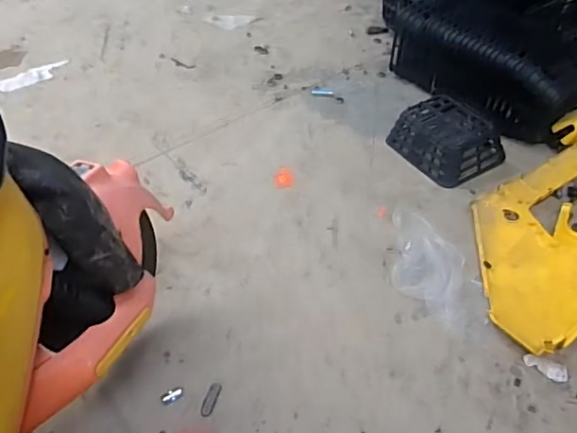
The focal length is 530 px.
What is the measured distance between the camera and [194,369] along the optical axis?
1.125m

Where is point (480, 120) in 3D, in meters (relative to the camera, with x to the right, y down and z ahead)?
(0.587, -0.294, 1.585)

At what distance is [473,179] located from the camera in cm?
152.5

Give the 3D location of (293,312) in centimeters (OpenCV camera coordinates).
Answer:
(1.2, 21.9, 121.1)

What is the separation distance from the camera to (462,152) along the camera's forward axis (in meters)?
1.518

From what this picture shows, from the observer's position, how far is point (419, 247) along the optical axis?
1.334 meters

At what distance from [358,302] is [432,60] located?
39.62 inches

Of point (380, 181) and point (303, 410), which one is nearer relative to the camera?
point (303, 410)

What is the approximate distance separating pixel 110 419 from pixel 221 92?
1.257 meters

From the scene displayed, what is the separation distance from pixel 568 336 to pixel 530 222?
1.194 ft

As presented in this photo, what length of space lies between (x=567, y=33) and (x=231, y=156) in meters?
1.394

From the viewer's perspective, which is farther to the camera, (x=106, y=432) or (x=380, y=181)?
(x=380, y=181)

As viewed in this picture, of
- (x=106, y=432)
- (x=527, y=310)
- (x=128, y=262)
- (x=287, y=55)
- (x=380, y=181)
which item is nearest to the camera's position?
(x=128, y=262)

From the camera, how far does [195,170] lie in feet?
5.345

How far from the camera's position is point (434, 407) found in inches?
41.25

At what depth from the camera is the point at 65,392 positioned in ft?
2.676

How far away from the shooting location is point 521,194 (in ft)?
4.727

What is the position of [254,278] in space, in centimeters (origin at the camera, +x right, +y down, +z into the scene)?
(-8.1, 15.0, 129.2)

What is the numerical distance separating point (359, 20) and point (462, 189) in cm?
125.7

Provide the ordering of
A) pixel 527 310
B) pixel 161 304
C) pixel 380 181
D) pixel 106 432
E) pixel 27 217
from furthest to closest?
pixel 380 181
pixel 161 304
pixel 527 310
pixel 106 432
pixel 27 217

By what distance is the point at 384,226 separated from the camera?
140.9cm

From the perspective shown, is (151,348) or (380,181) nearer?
(151,348)

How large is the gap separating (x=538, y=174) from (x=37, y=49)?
6.608 ft
